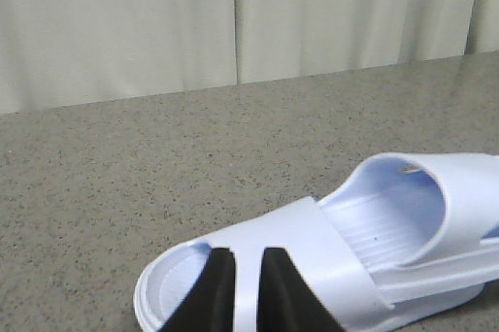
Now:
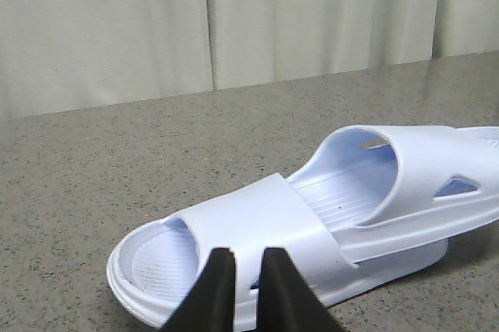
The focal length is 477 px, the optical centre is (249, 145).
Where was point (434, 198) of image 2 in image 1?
[481, 240]
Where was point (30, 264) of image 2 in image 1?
[54, 279]
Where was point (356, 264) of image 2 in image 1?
[393, 305]
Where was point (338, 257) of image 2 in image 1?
[375, 300]
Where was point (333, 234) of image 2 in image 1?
[371, 274]
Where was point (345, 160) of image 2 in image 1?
[380, 184]
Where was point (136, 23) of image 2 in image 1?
[161, 15]
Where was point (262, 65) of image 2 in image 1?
[289, 59]
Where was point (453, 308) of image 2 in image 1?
out of view
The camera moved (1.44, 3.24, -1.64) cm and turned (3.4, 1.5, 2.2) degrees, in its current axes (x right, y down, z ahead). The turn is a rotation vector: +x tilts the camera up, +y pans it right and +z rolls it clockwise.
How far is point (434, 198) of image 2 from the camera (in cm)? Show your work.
Match in image 1: (481, 240)
Lens distortion: small
With the camera's turn undone = (481, 240) rotated by (-3.4, -1.5, -2.2) degrees = (473, 260)
Parallax in y = 260 - 198 = 62 px
Pixels from centre = 260 - 145 = 115 px
Depth = (focal length × move down - pixels from centre × move ahead) / parallax = (477 × 3.24 - 115 × (-1.64)) / 62 = (1545.48 - (-188.6)) / 62 = 1734.08 / 62 = 28.0 cm
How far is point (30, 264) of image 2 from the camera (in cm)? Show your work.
Match in image 1: (54, 279)
Lens distortion: small
With the camera's turn undone = (54, 279) rotated by (-3.4, -1.5, -2.2) degrees = (41, 320)
Parallax in y = 320 - 264 = 56 px
Pixels from centre = 320 - 145 = 175 px
Depth = (focal length × move down - pixels from centre × move ahead) / parallax = (477 × 3.24 - 175 × (-1.64)) / 56 = (1545.48 - (-287)) / 56 = 1832.48 / 56 = 32.7 cm
